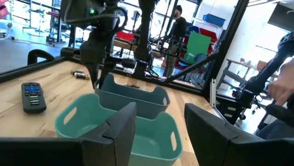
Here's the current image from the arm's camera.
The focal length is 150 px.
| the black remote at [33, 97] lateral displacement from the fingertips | Left 0.279m. |
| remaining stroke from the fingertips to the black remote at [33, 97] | 0.215m. |
